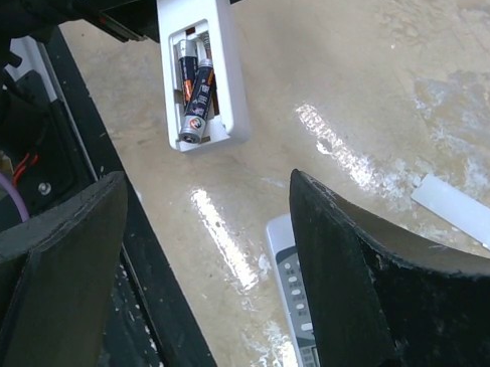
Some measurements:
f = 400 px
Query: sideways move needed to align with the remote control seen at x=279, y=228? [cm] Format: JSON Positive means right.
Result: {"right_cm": 5.6}
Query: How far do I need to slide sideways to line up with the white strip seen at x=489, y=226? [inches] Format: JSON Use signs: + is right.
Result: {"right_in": 7.6}
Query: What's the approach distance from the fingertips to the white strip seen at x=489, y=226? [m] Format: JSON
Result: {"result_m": 0.040}
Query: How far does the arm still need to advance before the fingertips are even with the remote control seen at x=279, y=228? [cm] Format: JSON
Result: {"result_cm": 5.9}
